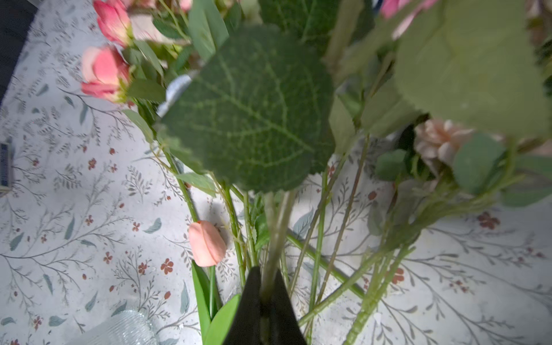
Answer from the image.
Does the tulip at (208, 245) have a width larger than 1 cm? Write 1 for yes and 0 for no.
1

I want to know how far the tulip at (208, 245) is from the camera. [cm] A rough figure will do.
19 cm.

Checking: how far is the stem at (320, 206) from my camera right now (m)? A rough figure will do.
0.18 m.

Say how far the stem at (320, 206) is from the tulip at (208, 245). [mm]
117 mm.

